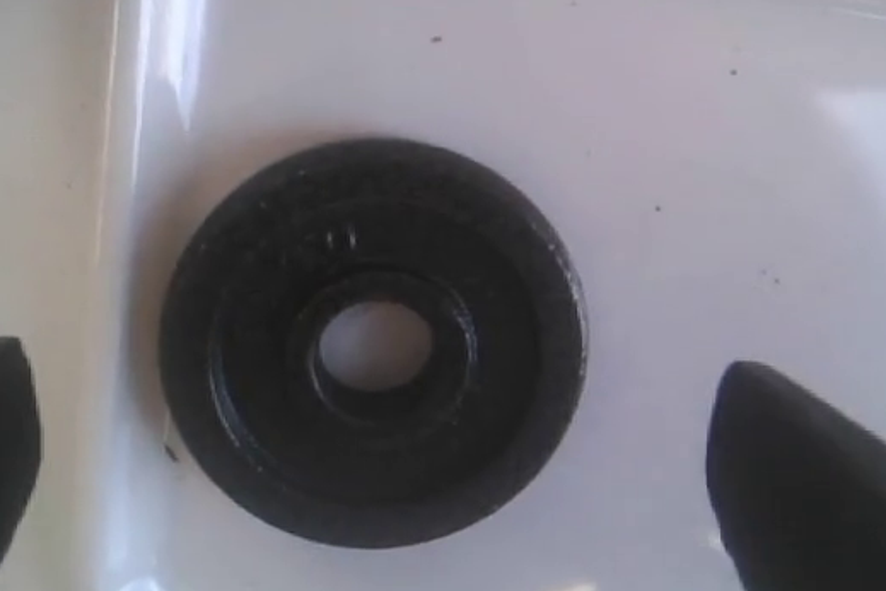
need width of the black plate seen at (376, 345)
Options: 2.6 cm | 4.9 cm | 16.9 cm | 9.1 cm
9.1 cm
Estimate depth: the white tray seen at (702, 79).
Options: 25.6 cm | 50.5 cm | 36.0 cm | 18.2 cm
18.2 cm
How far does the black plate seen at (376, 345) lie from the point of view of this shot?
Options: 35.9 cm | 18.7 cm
18.7 cm
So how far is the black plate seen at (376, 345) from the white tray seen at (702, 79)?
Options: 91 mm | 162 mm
91 mm
